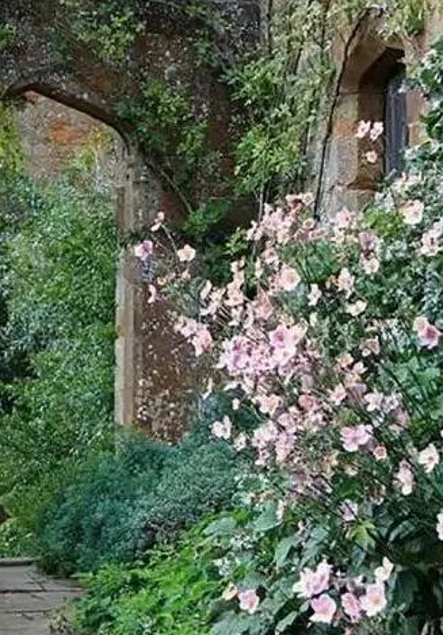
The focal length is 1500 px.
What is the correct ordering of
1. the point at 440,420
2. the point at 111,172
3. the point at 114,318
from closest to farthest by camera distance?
the point at 440,420 < the point at 114,318 < the point at 111,172

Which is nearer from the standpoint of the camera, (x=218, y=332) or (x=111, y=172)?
(x=218, y=332)

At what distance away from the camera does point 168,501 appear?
7061mm

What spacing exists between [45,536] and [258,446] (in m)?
4.27

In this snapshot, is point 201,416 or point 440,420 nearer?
point 440,420

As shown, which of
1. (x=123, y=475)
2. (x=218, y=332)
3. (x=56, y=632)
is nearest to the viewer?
(x=218, y=332)

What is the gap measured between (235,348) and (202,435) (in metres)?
3.93

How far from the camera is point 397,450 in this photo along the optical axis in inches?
154

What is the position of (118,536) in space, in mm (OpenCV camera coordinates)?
(-505, 1077, 7310)

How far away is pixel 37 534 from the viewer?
8.79 meters

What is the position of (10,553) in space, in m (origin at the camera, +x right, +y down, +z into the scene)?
(-1.51, 1.68, 10.62)

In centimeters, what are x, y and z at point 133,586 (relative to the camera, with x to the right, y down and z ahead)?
(-38, 117, 648)

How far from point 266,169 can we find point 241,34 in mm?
977

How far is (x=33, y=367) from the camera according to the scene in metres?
12.2

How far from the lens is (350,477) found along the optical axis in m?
4.01

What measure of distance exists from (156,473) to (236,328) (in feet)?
11.2

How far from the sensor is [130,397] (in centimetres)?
886

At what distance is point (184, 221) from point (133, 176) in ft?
1.35

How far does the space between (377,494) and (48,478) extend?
5724 millimetres

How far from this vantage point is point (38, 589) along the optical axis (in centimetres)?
787

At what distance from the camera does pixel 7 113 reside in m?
9.61

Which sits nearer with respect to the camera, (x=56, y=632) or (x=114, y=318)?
(x=56, y=632)

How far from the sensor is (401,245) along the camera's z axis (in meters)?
4.83
